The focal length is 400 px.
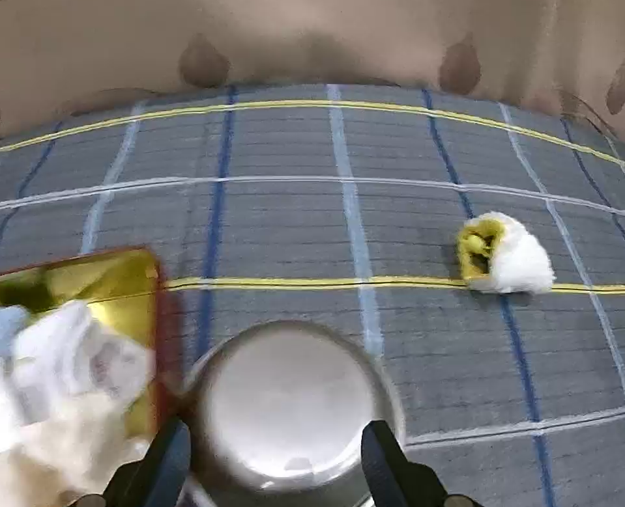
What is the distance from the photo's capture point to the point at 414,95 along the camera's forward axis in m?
0.414

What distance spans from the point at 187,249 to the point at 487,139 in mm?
332

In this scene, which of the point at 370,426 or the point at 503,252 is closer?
the point at 370,426

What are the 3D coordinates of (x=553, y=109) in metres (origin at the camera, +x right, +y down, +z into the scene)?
(0.328, -0.208, 0.450)

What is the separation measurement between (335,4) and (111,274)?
1.058 ft

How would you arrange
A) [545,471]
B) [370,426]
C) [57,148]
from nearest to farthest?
[370,426] → [545,471] → [57,148]

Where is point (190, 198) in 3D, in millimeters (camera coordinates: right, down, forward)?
(-97, -47, 312)

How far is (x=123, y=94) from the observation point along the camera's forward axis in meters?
0.388

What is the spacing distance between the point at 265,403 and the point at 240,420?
1.4cm

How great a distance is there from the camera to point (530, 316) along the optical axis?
0.260m

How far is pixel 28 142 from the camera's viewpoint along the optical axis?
0.376 m

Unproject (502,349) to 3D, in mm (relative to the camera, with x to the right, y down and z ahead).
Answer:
(129, 59, 240)

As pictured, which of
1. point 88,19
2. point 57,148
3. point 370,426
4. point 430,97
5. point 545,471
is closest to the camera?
point 370,426

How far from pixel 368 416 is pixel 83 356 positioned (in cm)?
14.0

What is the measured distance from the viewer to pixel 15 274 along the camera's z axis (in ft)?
0.665

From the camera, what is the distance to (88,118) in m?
0.392

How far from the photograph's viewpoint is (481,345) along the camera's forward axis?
241 mm

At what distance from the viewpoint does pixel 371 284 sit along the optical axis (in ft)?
0.878

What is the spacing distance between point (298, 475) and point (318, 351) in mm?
60

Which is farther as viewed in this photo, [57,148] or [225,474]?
[57,148]

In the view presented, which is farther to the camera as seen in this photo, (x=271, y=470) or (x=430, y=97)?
(x=430, y=97)

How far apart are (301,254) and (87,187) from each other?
0.210 m

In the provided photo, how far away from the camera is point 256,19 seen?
1.111 ft
